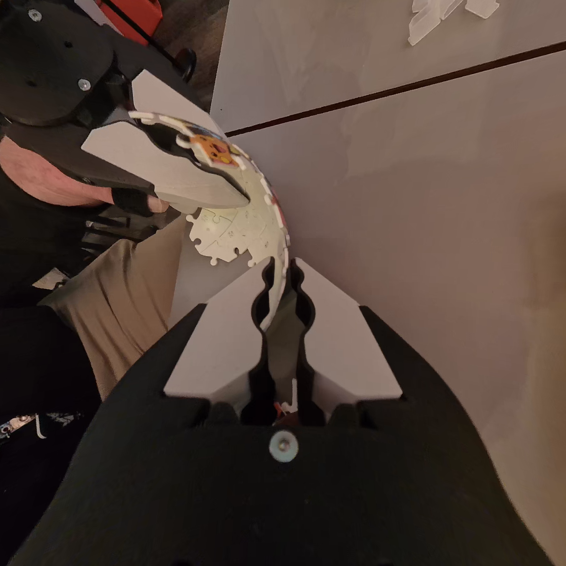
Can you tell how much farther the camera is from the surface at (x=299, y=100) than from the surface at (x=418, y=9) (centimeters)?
4.6 cm
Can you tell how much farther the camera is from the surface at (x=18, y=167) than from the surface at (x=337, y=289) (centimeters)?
5.2 cm
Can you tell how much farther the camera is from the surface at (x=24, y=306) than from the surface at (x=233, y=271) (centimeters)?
13.8 cm
